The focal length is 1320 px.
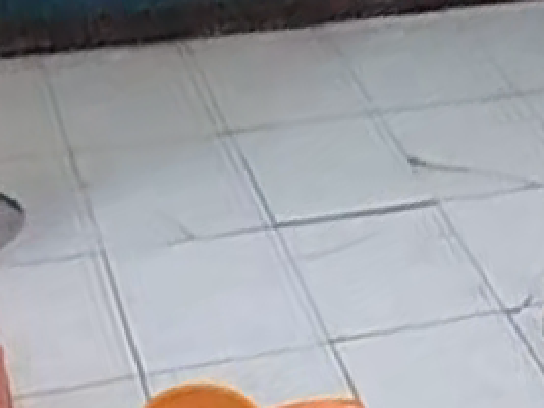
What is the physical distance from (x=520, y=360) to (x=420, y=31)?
0.951m

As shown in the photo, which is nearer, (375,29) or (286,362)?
(286,362)

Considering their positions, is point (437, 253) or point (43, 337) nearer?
point (43, 337)

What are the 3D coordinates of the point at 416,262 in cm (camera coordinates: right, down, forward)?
(23.7, 9.5, 215.0)

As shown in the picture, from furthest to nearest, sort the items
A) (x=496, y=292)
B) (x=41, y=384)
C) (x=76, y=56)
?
1. (x=76, y=56)
2. (x=496, y=292)
3. (x=41, y=384)

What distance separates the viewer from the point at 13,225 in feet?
6.753

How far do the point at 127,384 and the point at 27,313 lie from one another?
0.181 meters

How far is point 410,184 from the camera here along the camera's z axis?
2306 mm

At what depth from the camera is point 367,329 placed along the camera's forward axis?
2.026 m

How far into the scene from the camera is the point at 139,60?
2.566m

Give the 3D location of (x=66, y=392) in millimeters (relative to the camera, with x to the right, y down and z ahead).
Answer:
(-293, 269, 1877)

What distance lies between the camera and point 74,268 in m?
2.038

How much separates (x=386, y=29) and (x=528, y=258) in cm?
73.8

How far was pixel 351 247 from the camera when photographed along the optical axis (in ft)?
7.163

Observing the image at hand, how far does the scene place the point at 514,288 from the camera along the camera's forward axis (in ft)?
6.824

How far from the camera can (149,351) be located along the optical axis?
6.433 feet

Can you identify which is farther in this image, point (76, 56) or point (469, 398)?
point (76, 56)

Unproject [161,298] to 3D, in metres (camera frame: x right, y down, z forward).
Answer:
(-0.169, 0.146, 2.022)

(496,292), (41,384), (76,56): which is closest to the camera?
(41,384)

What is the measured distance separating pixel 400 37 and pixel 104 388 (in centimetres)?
111.1

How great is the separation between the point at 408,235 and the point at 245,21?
0.690 m

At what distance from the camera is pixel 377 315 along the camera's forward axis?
204.5cm

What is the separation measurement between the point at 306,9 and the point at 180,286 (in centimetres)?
82.7
